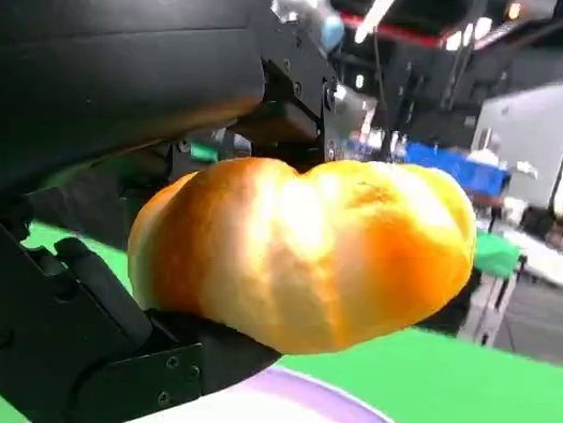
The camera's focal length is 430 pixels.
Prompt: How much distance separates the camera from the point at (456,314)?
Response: 101cm

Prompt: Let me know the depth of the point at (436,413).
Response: 31cm

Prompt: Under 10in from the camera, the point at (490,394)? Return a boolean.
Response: false

